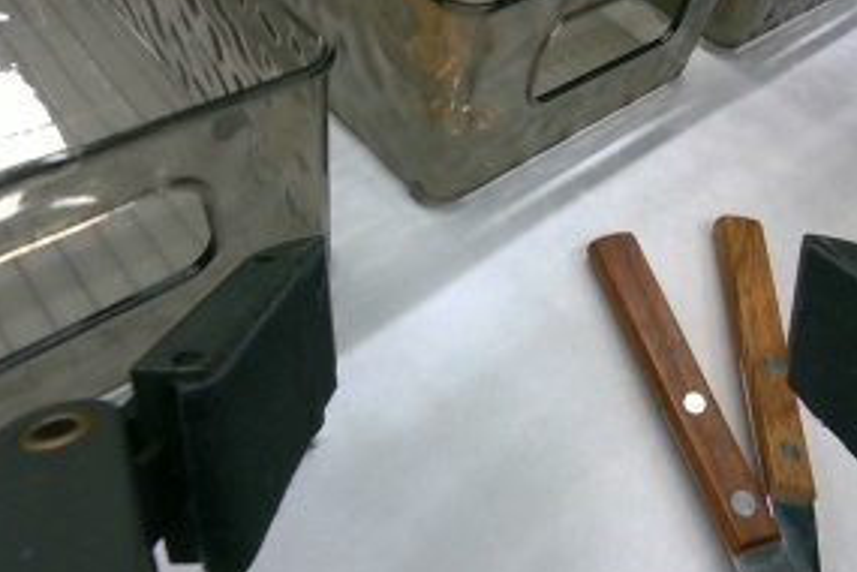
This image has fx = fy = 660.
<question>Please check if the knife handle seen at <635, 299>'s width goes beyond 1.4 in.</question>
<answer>nope</answer>
